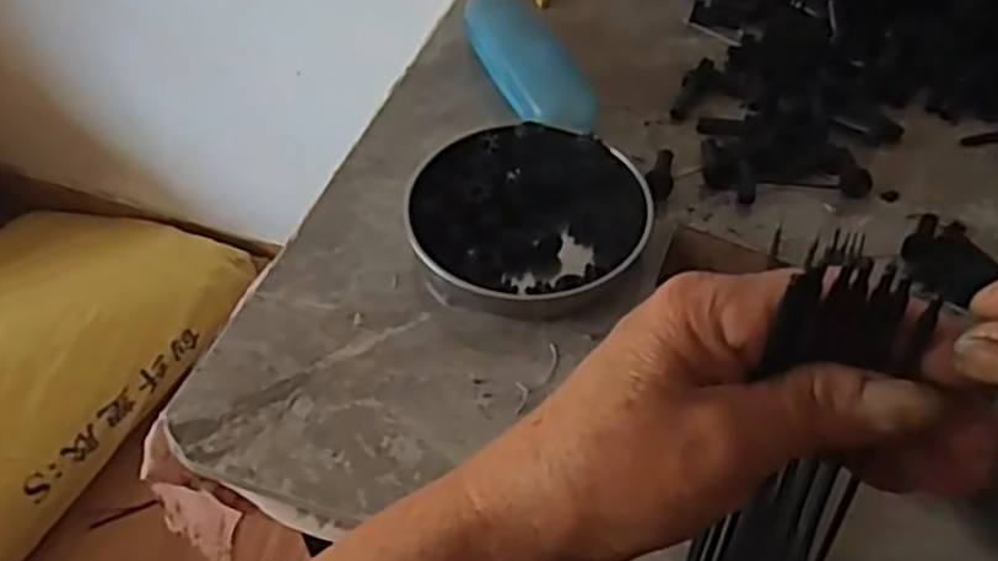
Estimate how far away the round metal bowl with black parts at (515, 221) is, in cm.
51.0
